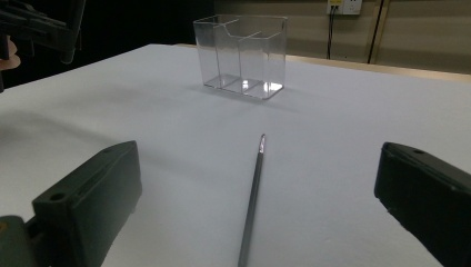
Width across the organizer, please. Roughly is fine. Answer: approx. 131 millimetres
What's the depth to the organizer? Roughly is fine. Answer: approx. 316 millimetres
